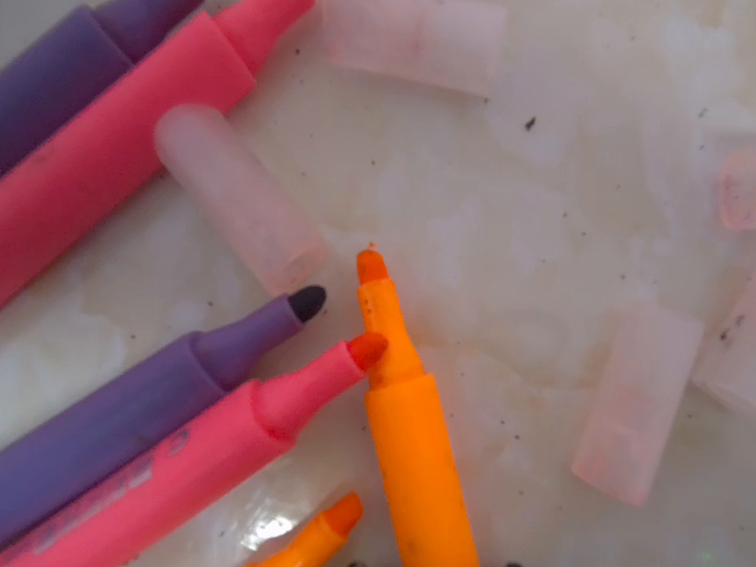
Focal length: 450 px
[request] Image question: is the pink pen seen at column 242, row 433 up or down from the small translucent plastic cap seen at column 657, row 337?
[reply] down
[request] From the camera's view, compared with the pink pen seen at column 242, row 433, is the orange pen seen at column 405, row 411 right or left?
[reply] right
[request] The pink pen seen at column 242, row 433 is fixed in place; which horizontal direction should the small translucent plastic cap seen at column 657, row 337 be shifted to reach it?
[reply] left
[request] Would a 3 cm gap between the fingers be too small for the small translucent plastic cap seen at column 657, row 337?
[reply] nope
